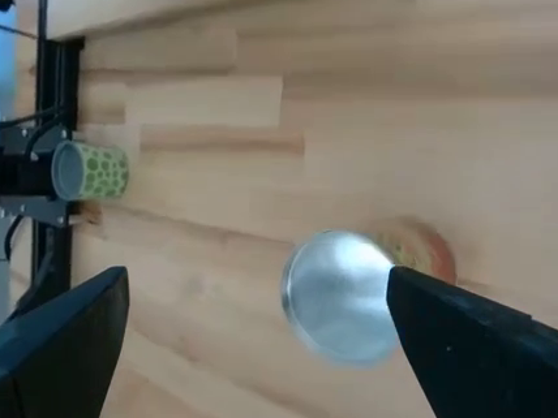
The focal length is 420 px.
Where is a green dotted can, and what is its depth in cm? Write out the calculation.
Pixel: (90, 168)
Edges: (52, 170), (128, 170)
Apparent span = 128 - 52 = 76 px
Real span ~ 8.2 cm
Distance = focal length * real span / apparent span = 420 * 8.2 / 76 = 45.3 cm
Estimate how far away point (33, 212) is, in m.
0.564
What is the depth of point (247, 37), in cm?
36.2
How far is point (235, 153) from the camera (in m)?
0.374
